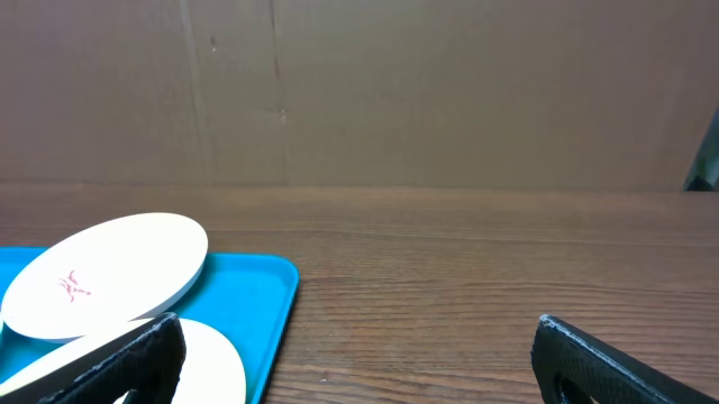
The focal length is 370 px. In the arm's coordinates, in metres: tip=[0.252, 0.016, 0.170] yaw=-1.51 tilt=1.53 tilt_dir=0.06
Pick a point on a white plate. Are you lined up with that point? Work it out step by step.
White plate: at (107, 269)
Where the gripper would land if it went straight down: below the picture
Offset right in the picture ≈ -0.283 m
Offset up in the picture ≈ 0.254 m
Picture right, in the arm's axes = (cos(yaw), sin(yaw)) = (cos(-1.51), sin(-1.51)) = (0.061, -0.998)
Picture up, in the arm's axes = (-sin(yaw), cos(yaw)) = (0.998, 0.061)
Move = offset right × picture right + offset up × picture up = -0.283 × (0.061, -0.998) + 0.254 × (0.998, 0.061) = (0.236, 0.298) m
New position = tip + move = (0.252, 0.016) + (0.236, 0.298) = (0.488, 0.314) m
Length of the move = √(0.236² + 0.298²) = 0.380 m
Lined up (within 0.02 m)? 0.380 ≥ 0.02, so no
